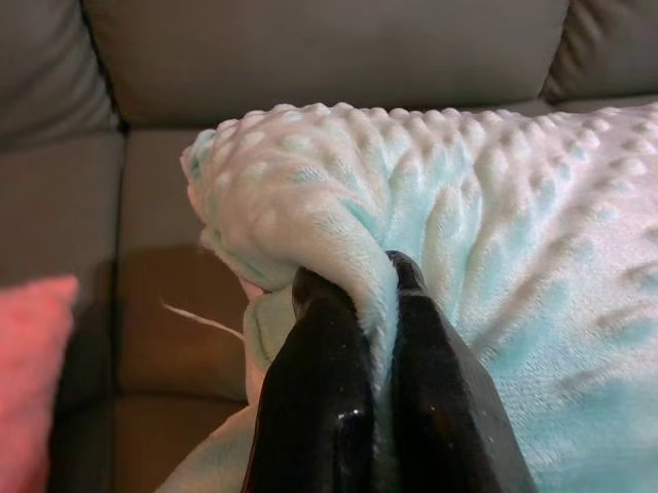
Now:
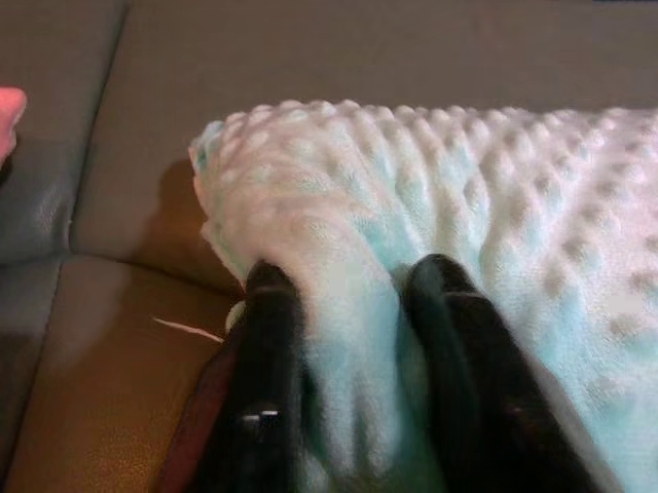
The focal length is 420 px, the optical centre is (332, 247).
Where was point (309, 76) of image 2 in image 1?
hidden
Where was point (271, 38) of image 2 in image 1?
hidden
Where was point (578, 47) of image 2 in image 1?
hidden
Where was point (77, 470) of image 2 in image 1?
out of view
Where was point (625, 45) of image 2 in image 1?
hidden
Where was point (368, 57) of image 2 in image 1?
hidden
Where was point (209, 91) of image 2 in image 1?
hidden
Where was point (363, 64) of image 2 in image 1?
hidden
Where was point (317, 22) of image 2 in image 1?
hidden
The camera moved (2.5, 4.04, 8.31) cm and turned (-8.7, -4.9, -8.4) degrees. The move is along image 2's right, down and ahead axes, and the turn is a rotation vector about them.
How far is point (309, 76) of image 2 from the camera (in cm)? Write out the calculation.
Match in image 1: hidden, so can't triangulate
Depth by eye ≈ 31.7 cm
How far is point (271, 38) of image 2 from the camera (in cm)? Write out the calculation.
Match in image 1: hidden, so can't triangulate
Depth by eye ≈ 33.1 cm
